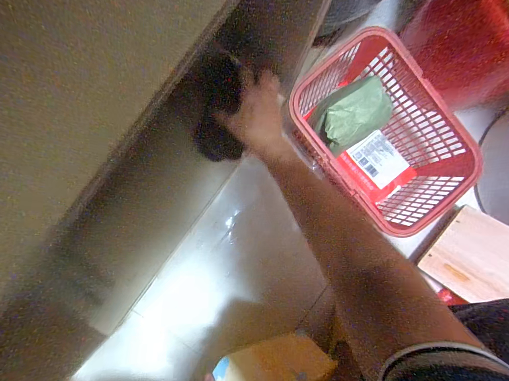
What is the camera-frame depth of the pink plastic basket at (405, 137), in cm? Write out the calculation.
Opposite edges: (324, 59), (446, 211)
Actual span across the line of sight ≈ 36.6 cm
Span in the image = √((446 - 324)² + (211 - 59)²) = 195 px
Focal length ≈ 260 px
Depth = focal length × actual span / span in the image = 260 × 36.6 / 195 = 48.8 cm
